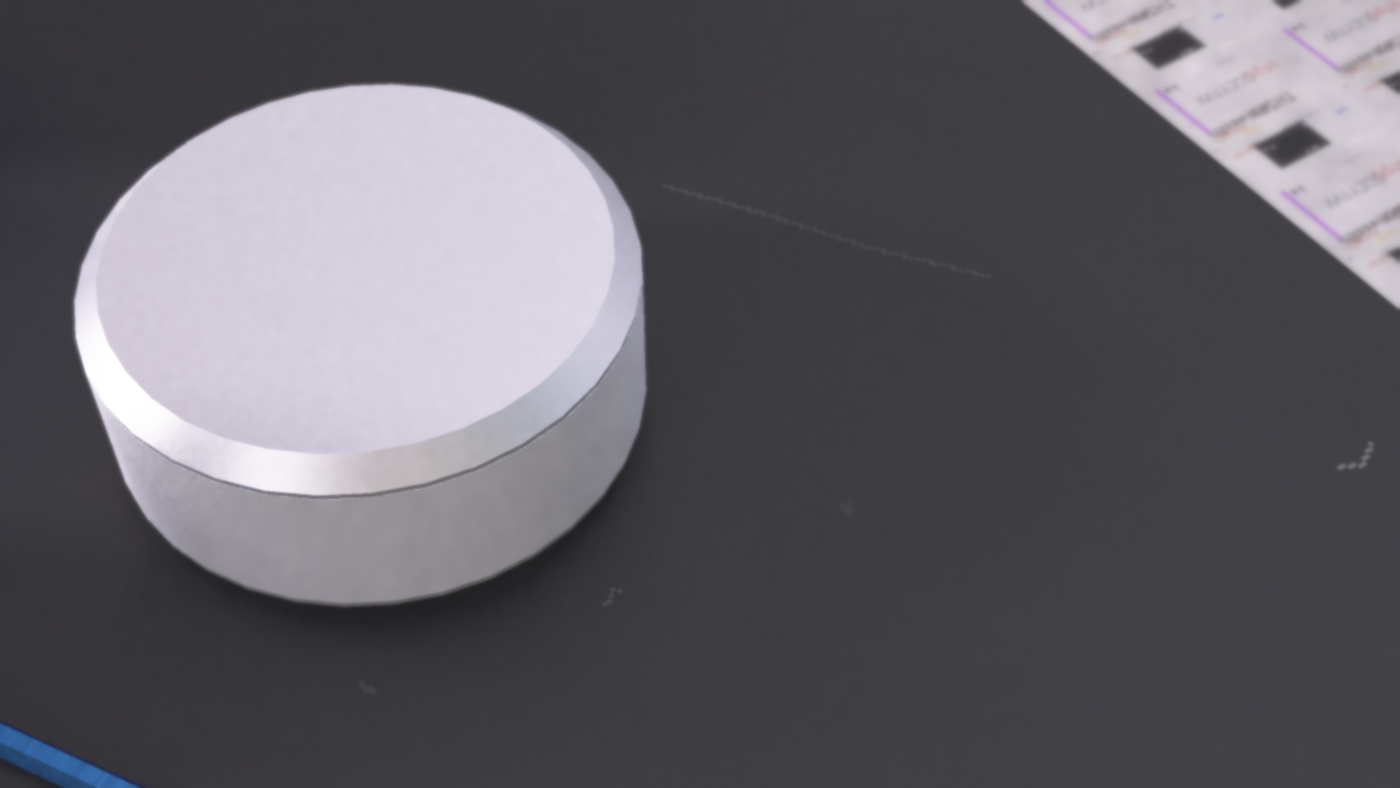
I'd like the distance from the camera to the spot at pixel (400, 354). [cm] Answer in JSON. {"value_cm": 27.4}
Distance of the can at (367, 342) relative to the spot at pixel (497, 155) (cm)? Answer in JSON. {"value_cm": 4.3}
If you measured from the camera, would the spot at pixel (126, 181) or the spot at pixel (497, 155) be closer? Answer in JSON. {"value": "spot at pixel (497, 155)"}
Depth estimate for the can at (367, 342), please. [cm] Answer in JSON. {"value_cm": 27.6}
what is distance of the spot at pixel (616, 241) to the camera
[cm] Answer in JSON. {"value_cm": 29.0}
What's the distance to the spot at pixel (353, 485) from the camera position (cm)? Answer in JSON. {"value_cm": 26.3}
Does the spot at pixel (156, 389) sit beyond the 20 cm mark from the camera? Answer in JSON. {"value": true}
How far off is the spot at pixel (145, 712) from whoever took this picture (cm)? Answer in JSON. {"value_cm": 27.6}
